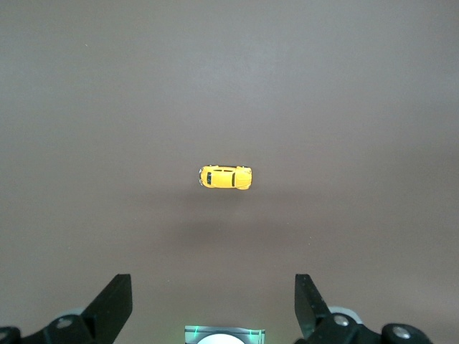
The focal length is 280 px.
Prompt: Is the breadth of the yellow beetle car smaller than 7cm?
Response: yes

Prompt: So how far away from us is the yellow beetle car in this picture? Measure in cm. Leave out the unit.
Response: 56.3

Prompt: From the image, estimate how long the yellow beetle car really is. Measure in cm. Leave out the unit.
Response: 10.7

